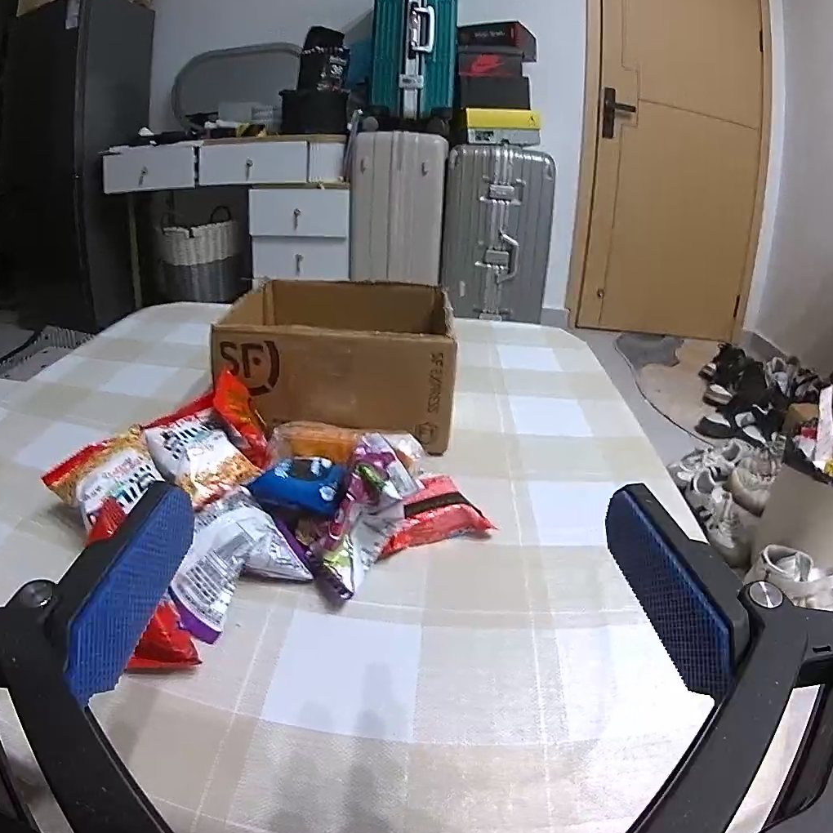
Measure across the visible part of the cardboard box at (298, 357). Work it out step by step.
Actual size ≈ 21.4 cm
Edges: (211, 350), (455, 371)
Apparent size = √((455 − 211)² + (371 − 350)²) = 245 px
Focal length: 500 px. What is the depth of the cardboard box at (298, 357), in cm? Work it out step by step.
Depth = focal length × actual size ÷ apparent size = 500 × 21.4 ÷ 245 = 43.7 cm
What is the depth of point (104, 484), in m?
0.286
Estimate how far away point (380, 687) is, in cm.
22.7
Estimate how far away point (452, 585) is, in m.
0.303
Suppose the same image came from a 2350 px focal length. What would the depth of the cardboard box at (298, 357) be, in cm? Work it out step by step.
Depth = focal length × actual size ÷ apparent size = 2350 × 21.4 ÷ 245 = 205.3 cm
